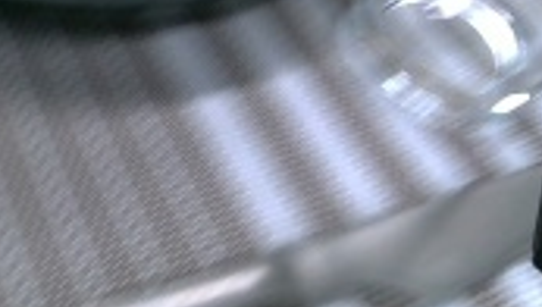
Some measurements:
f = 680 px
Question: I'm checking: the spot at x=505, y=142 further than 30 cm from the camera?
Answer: no

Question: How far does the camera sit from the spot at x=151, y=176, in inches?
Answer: approximately 5.9 in

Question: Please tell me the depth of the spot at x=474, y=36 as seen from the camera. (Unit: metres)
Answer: approximately 0.161 m

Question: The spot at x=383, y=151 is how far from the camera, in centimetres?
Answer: approximately 17.1 cm

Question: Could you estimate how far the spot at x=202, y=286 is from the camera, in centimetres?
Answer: approximately 13.8 cm

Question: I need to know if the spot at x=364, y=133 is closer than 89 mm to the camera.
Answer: no

